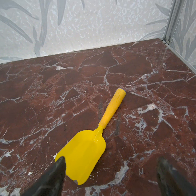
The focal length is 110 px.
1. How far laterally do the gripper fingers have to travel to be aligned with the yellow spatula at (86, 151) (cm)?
Just about 4.4 cm to the left.
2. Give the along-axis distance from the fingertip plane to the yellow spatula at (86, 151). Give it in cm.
Close to 8.9 cm.
